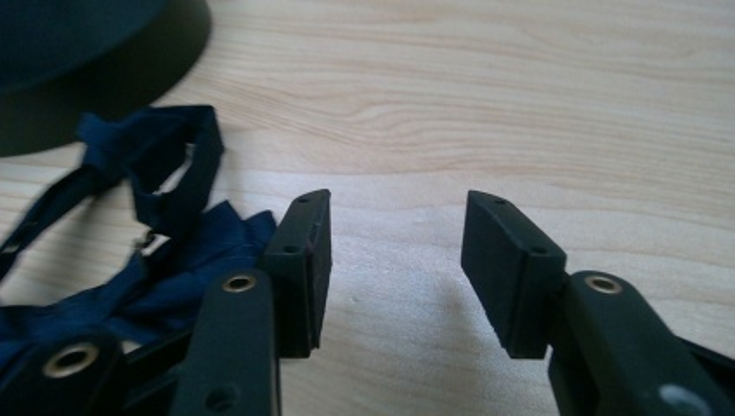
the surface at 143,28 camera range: 6.1 inches
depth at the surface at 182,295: 3.9 inches
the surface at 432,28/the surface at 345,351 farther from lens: The surface at 432,28
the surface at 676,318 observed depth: 4.5 inches
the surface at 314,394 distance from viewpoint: 4.2 inches
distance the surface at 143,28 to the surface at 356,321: 5.7 inches
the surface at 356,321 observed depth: 4.6 inches
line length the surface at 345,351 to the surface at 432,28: 6.4 inches
